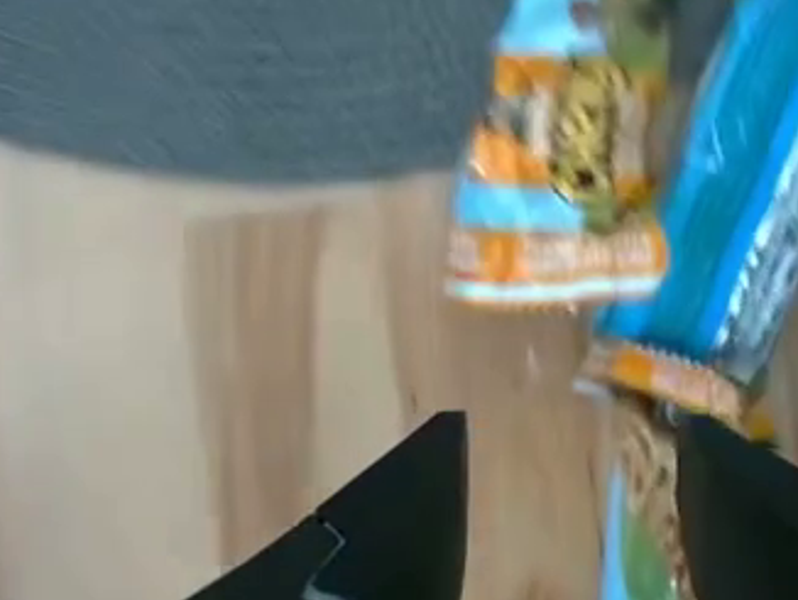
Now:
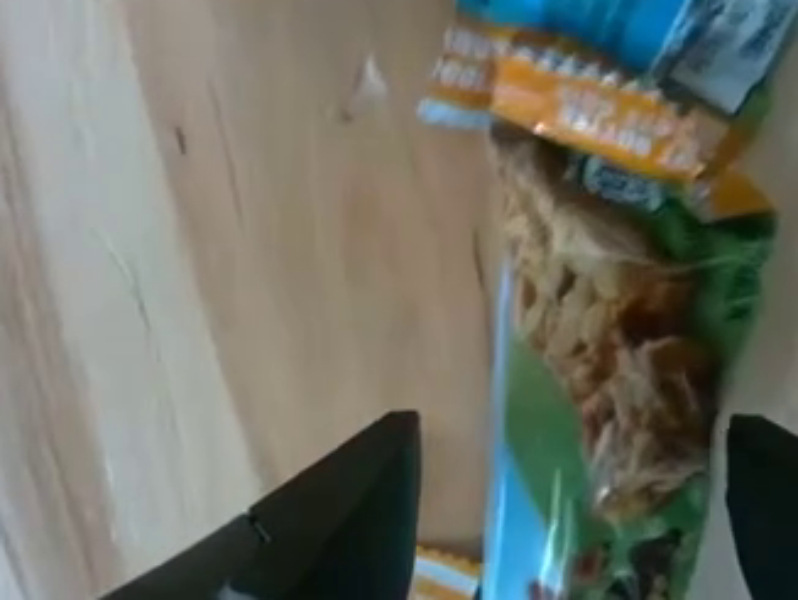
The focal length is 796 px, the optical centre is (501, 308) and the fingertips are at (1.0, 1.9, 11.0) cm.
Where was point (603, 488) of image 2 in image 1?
out of view
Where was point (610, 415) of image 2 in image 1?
[689, 561]
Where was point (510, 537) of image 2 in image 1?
out of view
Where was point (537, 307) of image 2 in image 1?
[643, 492]
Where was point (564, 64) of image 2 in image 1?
[660, 352]
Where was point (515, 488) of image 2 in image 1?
out of view
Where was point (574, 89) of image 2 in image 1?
[663, 366]
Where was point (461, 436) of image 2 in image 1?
[578, 593]
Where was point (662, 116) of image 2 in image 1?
[712, 381]
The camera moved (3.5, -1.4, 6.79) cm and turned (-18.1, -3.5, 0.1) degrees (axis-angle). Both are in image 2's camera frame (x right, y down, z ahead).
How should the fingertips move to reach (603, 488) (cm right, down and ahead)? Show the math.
In image 1: out of view, so can't triangulate
Estimated depth ≈ 10.7 cm
Right of the camera = (x − centre x) × depth / focal length = (603 − 501) × 10.7 / 796 = 1.4 cm
Down from the camera = (y − centre y) × depth / focal length = (488 − 308) × 10.7 / 796 = 2.4 cm
Offset = (right, down, depth) − fingertips = (1.4, 2.4, 10.7) − (1.0, 1.9, 11.0) = (0.4, 0.5, -0.3) cm
Would closing now pinch that exact spot? yes
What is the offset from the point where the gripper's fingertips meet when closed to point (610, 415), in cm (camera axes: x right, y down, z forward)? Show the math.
In image 1: (689, 561)
Lens distortion: small
With the camera's turn undone = (689, 561) rotated by (18.1, 3.5, -0.1) degrees = (731, 303)
Parallax in x = 731 − 610 = 121 px
Pixels from centre = 731 − 501 = 230 px
Depth = (focal length × move right − pixels from centre × move ahead) / parallax = (796 × 3.5 − 230 × 6.79) / 121 = (2786 − 1561.7) / 121 = 1224.3 / 121 = 10.1 cm
Right of the camera = (x − centre x) × depth / focal length = (610 − 501) × 10.1 / 796 = 1.4 cm
Down from the camera = (y − centre y) × depth / focal length = (415 − 308) × 10.1 / 796 = 1.4 cm
Offset = (right, down, depth) − fingertips = (1.4, 1.4, 10.1) − (1.0, 1.9, 11.0) = (0.4, -0.5, -0.9) cm
Would closing now pinch that exact spot? yes
